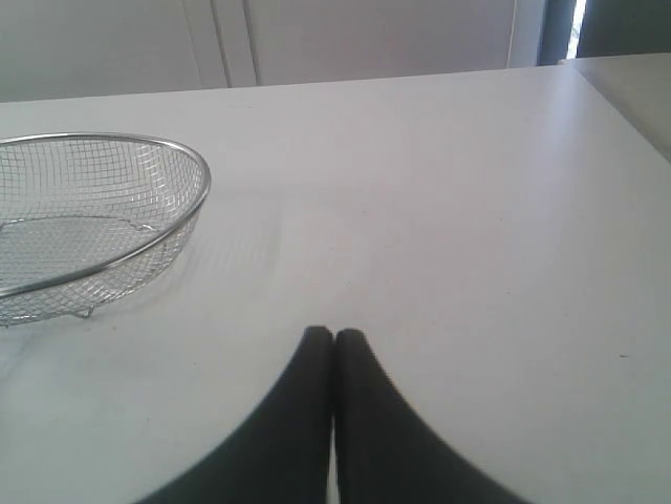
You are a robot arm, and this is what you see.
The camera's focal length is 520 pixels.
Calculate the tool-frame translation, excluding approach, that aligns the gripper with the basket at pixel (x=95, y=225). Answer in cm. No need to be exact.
To line the gripper up with the basket at pixel (x=95, y=225) in its own frame, it should move 20 centimetres left and 8 centimetres down.
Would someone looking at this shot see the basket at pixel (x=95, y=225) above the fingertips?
Yes.
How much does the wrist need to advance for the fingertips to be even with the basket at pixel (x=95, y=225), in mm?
Approximately 328 millimetres.
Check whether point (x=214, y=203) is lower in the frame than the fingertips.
No.
